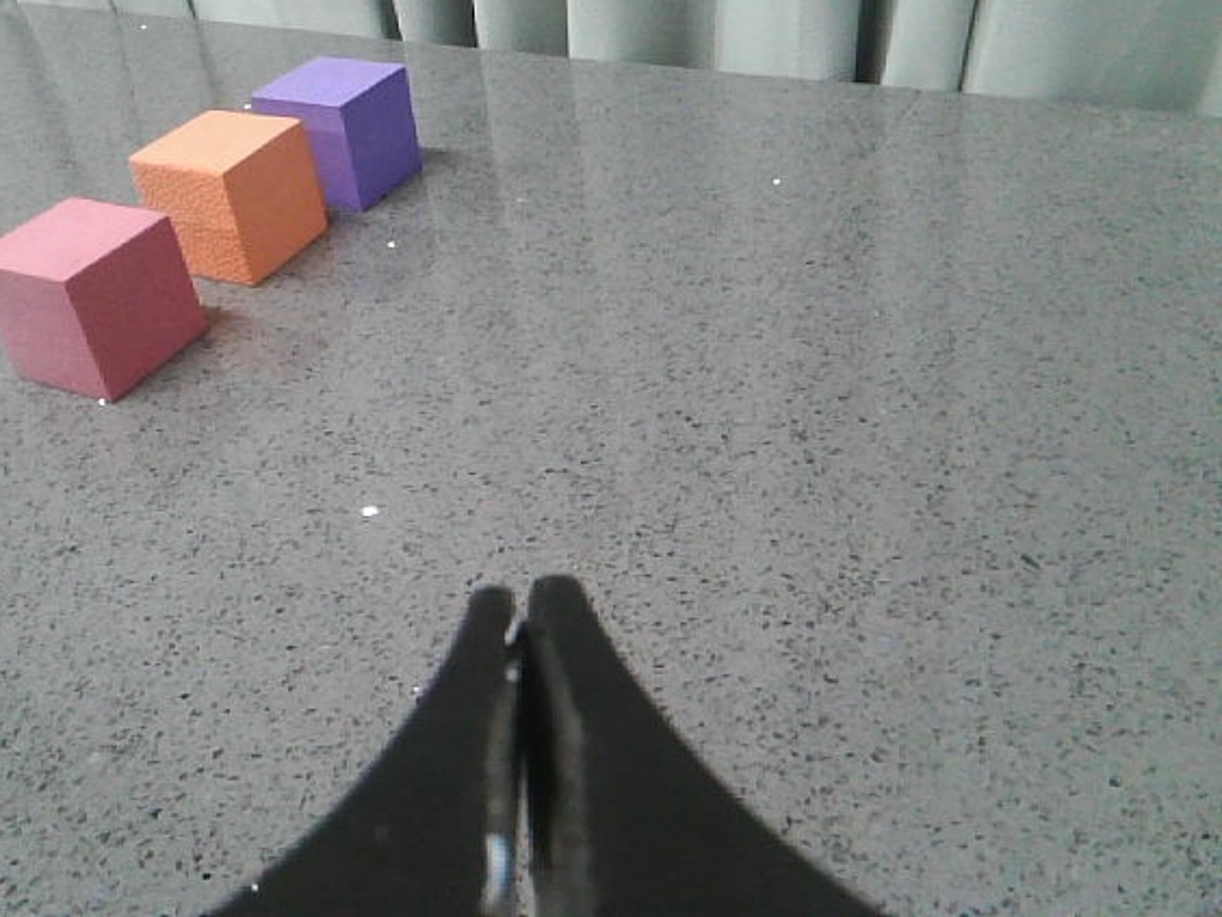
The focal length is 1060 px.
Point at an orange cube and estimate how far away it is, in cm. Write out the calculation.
Pixel: (232, 174)
Endpoints: (195, 117), (281, 265)
Span in pixels = sqrt((281 - 195)^2 + (265 - 117)^2) = 171 px
Actual span ≈ 8.6 cm
Depth = focal length * actual span / span in pixels = 1060 * 8.6 / 171 = 53.3 cm
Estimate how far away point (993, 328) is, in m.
0.422
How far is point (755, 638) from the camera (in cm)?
31.1
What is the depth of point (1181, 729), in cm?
27.4
